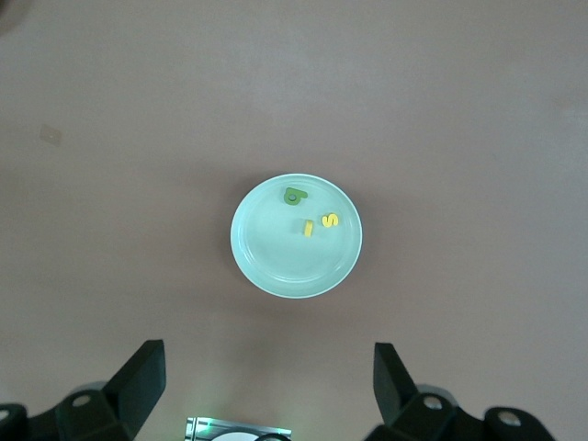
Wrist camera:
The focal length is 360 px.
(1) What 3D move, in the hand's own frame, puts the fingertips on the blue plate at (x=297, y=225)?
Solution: Right by 16 mm, then up by 9 mm, then forward by 392 mm
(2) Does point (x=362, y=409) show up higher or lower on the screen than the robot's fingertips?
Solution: Lower
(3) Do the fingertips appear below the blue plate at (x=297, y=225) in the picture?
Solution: Yes
